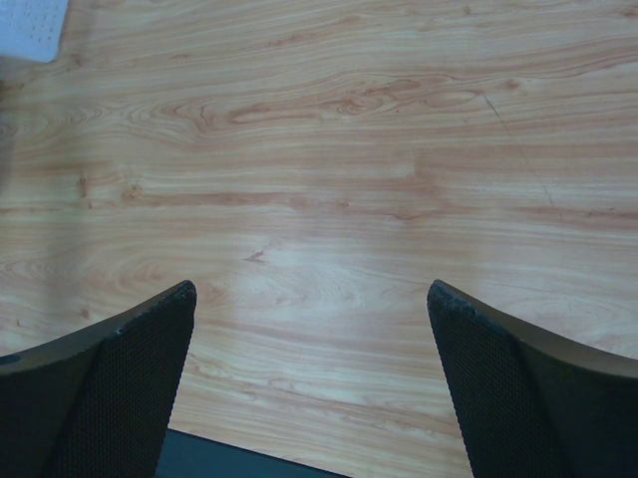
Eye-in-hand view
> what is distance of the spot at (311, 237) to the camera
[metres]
Approximately 0.393 metres.
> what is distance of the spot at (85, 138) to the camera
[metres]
Approximately 0.519 metres.
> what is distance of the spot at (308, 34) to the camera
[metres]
Approximately 0.409 metres.
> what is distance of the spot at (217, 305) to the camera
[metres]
Approximately 0.428 metres.
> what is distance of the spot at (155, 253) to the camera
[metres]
Approximately 0.464 metres.
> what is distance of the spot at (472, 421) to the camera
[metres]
Approximately 0.109 metres.
